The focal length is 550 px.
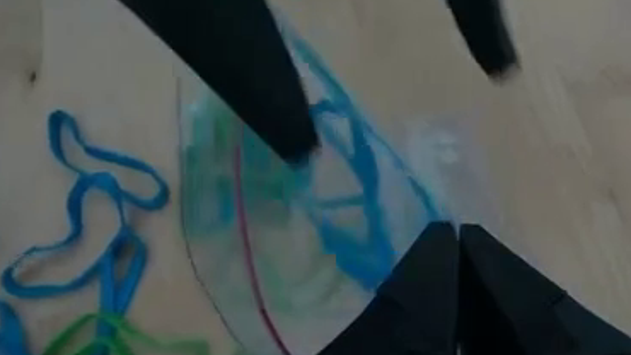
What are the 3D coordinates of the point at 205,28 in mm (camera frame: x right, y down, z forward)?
(-20, -28, 106)

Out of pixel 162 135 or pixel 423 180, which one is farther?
pixel 162 135

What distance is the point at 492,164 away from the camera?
242mm

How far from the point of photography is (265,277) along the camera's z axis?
9.72 inches

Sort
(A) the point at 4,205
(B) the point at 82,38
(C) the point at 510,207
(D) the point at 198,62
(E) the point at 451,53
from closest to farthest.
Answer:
(D) the point at 198,62, (C) the point at 510,207, (E) the point at 451,53, (A) the point at 4,205, (B) the point at 82,38

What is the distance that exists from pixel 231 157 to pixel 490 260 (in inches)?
7.99

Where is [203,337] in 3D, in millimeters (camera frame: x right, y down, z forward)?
(-45, 66, 243)

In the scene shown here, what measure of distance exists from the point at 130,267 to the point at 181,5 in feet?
0.597

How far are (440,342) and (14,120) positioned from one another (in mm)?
305

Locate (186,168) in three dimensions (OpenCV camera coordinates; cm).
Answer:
(-6.0, -0.5, 27.7)

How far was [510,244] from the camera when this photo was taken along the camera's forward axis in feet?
0.745

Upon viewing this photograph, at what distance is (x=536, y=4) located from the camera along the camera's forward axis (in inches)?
10.56

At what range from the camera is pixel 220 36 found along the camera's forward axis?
10.7 centimetres

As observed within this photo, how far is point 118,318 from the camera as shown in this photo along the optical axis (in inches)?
10.02

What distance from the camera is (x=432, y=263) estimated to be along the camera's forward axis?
0.272ft

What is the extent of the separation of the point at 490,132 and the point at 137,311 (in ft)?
0.574

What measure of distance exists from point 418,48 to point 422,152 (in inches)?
2.28

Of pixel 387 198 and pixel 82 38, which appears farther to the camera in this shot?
pixel 82 38

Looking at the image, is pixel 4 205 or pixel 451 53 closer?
pixel 451 53

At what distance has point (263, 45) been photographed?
117 mm

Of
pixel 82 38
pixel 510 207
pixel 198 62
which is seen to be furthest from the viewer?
pixel 82 38

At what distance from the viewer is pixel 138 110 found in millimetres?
296

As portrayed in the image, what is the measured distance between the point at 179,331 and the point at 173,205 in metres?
0.058
